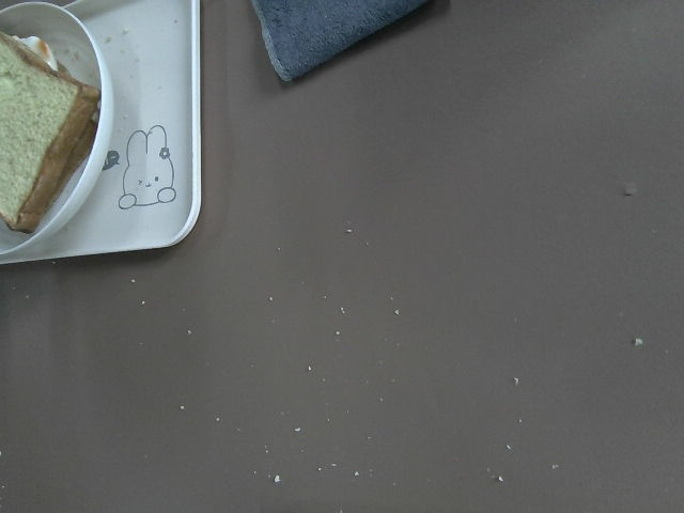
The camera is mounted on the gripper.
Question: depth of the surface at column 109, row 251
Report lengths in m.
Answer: 0.386

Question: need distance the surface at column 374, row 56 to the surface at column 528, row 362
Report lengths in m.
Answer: 0.210

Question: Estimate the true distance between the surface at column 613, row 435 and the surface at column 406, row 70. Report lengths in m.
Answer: 0.236

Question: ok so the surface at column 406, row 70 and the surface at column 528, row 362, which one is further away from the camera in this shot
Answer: surface at column 406, row 70

